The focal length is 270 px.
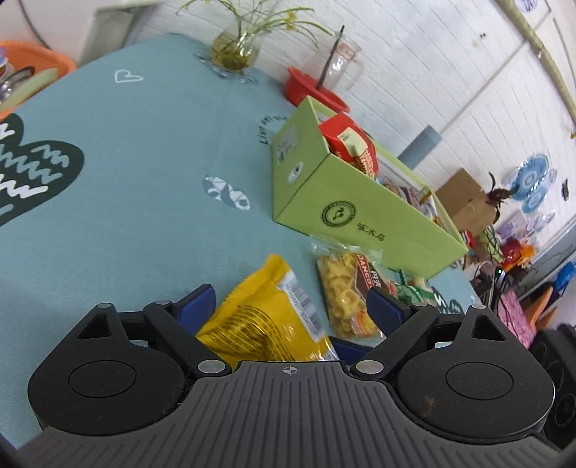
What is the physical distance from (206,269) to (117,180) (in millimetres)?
104

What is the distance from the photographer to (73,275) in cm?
12.0

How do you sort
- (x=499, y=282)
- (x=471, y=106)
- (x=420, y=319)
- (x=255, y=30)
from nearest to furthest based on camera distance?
(x=420, y=319) → (x=255, y=30) → (x=471, y=106) → (x=499, y=282)

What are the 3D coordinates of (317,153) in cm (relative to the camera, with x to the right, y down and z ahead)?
(2.1, -6.4, 23.6)

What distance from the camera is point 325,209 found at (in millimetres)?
263

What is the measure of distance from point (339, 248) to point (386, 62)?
0.651 meters

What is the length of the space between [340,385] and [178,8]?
0.796 meters

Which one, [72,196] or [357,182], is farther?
[357,182]

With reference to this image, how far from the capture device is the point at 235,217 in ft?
0.787

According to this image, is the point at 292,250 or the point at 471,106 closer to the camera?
the point at 292,250

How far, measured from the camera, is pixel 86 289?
0.399ft

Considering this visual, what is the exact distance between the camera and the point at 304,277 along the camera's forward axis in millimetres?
244

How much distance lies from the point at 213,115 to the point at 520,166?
4.452 ft

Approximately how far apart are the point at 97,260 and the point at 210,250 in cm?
8.7

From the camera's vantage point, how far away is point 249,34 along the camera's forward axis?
47.0 cm

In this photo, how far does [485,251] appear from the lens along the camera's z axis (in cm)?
93.8

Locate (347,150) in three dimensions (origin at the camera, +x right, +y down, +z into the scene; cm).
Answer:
(5.2, -7.2, 24.9)

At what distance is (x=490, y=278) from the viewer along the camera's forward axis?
784 millimetres

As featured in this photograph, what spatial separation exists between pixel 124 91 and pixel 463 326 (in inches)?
14.89

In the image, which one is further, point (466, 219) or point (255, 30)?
point (466, 219)

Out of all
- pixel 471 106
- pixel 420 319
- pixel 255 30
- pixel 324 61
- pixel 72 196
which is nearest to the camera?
pixel 420 319

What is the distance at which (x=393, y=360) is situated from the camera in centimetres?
6.3

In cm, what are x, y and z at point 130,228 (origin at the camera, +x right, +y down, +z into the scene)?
(-11.7, 0.2, 16.7)
